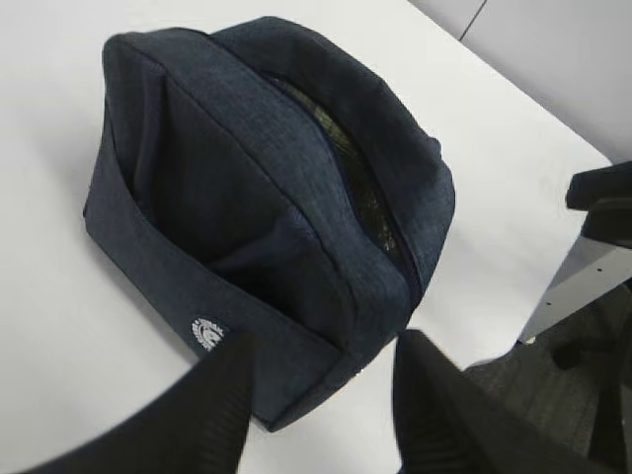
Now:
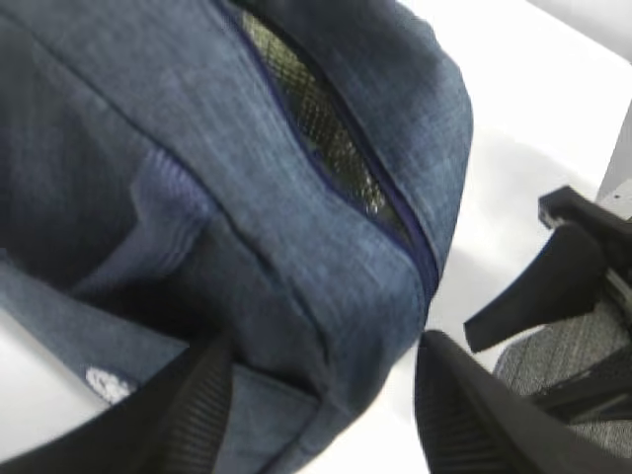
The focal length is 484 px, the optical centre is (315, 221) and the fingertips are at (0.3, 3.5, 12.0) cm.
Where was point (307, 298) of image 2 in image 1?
[352, 286]
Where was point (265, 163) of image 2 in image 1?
[335, 216]
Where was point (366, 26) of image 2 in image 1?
[396, 138]
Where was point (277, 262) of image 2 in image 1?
[341, 267]
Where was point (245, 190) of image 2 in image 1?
[327, 229]
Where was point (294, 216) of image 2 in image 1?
[347, 246]
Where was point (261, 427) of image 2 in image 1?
[302, 367]
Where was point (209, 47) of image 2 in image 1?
[316, 154]
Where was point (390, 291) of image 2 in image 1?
[392, 293]
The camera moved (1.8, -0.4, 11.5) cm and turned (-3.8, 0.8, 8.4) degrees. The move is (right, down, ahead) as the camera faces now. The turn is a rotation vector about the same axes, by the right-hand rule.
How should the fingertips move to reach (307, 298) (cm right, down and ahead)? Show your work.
Same point in image 1: (352, 286)
Lens distortion: too large to triangulate
Depth ~ 11.2 cm
Right of the camera = (x - centre x) * depth / focal length = (307 - 315) * 11.2 / 484 = -0.2 cm
Down from the camera = (y - centre y) * depth / focal length = (298 - 221) * 11.2 / 484 = 1.8 cm
Offset = (right, down, depth) - fingertips = (-0.2, 1.8, 11.2) - (0.3, 3.5, 12.0) = (-0.5, -1.7, -0.8) cm
Is that point where the fingertips would close? no
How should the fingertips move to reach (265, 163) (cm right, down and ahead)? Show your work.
Same point in image 1: (335, 216)
Lens distortion: small
Corrected for the turn = (335, 216) rotated by (3.8, -0.8, -8.4) degrees = (325, 182)
Disparity in x = 325 - 265 = 60 px
Pixels from centre = 325 - 315 = 10 px
Depth = (focal length * move right - pixels from centre * move ahead) / disparity = (484 * 1.8 - 10 * 11.5) / 60 = (871.2 - 115) / 60 = 756.2 / 60 = 12.6 cm
Right of the camera = (x - centre x) * depth / focal length = (265 - 315) * 12.6 / 484 = -1.3 cm
Down from the camera = (y - centre y) * depth / focal length = (163 - 221) * 12.6 / 484 = -1.5 cm
Offset = (right, down, depth) - fingertips = (-1.3, -1.5, 12.6) - (0.3, 3.5, 12.0) = (-1.6, -5.0, 0.6) cm
Is that point where the fingertips would close? no
